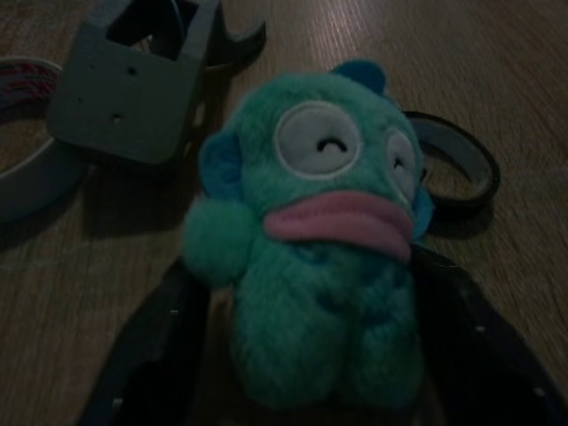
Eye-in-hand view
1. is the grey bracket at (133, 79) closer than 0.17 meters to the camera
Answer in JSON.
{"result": true}
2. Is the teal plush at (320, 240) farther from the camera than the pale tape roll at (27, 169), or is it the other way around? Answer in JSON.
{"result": "pale tape roll"}
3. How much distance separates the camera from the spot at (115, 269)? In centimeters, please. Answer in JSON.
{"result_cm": 13.3}
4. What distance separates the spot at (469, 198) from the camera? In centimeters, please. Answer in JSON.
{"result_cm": 13.0}
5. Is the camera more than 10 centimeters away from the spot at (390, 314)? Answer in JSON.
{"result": false}
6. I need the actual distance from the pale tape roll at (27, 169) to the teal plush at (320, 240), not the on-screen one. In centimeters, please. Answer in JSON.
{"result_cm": 11.8}
